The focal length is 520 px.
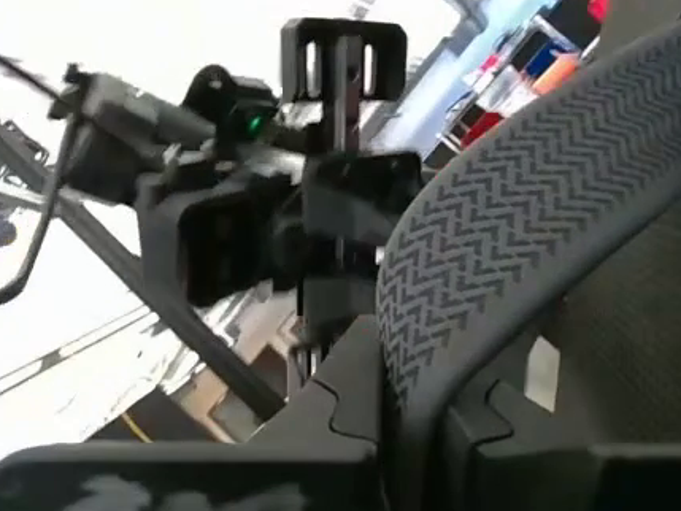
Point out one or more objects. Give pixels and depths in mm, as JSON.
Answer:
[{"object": "ribbed-strap slide", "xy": [540, 199], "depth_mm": 82}]

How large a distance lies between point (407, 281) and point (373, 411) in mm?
24

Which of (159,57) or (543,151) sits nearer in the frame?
(543,151)

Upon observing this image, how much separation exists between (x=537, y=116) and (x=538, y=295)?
3.2 centimetres

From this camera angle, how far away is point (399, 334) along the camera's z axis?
0.257 feet

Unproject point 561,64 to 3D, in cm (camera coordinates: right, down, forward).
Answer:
(84.4, -73.2, 195.1)

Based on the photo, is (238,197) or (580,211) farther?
(238,197)

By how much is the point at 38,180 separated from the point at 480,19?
4.316 metres

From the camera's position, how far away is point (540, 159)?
0.085m

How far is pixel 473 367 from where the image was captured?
0.073m

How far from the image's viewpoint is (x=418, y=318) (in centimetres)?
7.8

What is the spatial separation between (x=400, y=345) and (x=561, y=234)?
0.100ft

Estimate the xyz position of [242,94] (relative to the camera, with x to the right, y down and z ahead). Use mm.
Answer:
(-57, -93, 295)

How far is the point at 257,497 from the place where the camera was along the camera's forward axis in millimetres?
35

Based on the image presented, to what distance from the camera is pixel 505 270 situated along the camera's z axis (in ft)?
0.256

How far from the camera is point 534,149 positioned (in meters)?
0.085

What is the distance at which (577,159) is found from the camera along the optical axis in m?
0.085

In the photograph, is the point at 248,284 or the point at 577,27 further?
the point at 577,27
